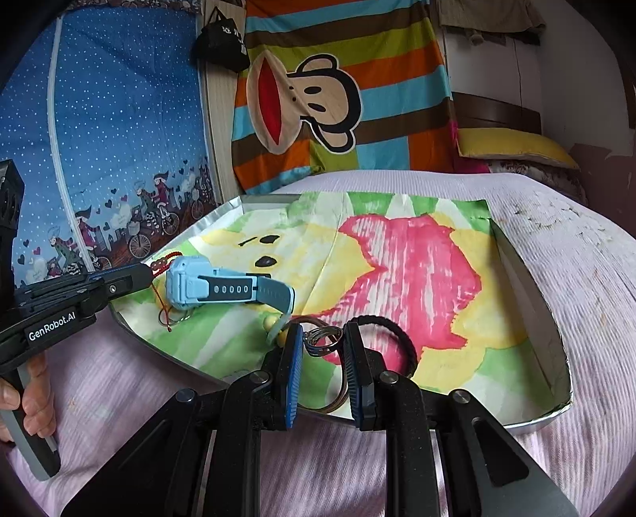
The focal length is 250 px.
point <305, 88> camera range: 113.0 cm.
measured distance point <148, 293> to point <355, 281>: 20.0 cm.
range to point <163, 90>: 64.5 cm.
point <355, 281> z distance from camera: 21.3 cm.
depth order point <282, 402> vs point <239, 163> - farther: Point <239, 163>.
measured depth of point <468, 220>: 24.3 cm.
